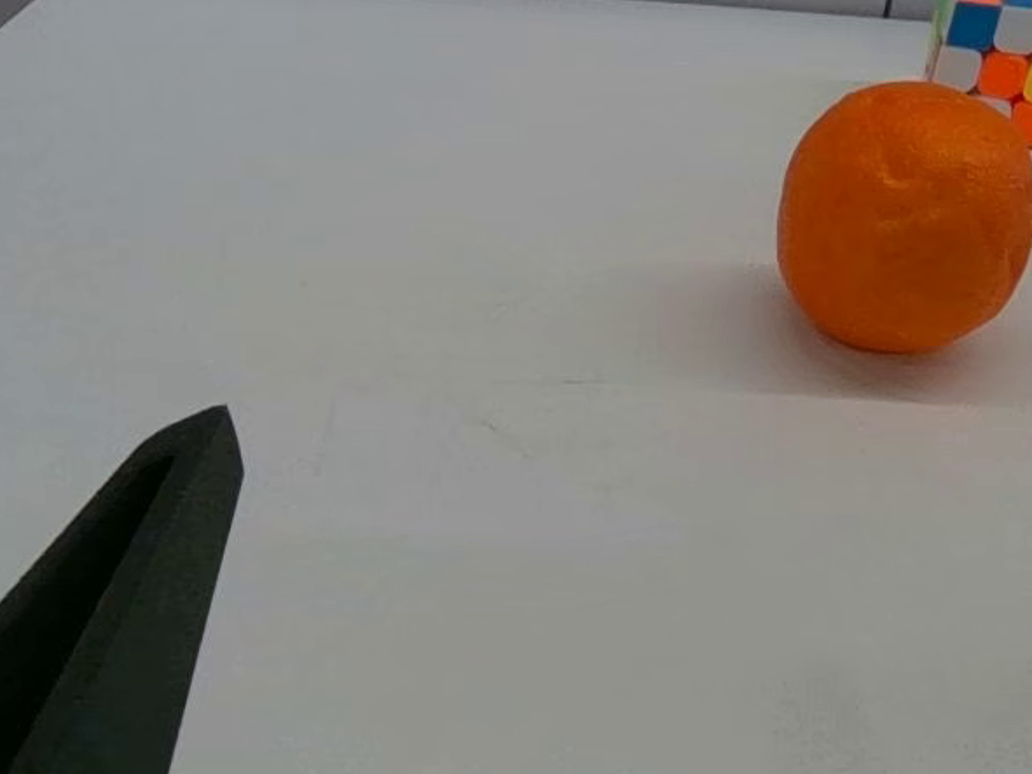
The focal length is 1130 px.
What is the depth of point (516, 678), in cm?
24.8
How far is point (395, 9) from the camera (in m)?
0.558
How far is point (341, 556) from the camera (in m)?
0.273
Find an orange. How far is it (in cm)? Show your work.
Position in the image: (914, 194)
Opposite edges: (874, 349), (940, 86)
Span in pixels = √((940 - 874)² + (349 - 86)²) = 271 px
Physical span ≈ 7.6 cm
Depth = focal length × physical span / span in pixels = 1130 × 7.6 / 271 = 31.7 cm
